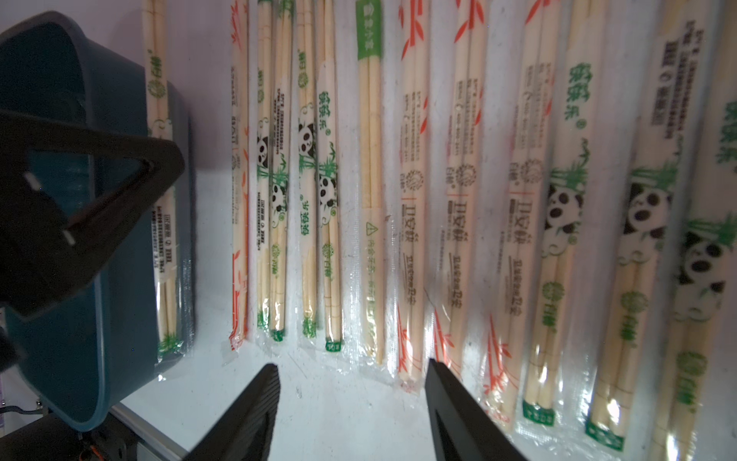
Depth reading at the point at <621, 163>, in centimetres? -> roughly 10.0 centimetres
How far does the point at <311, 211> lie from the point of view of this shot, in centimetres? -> roughly 15.5 centimetres
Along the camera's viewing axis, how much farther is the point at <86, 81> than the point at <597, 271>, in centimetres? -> roughly 3.6 centimetres
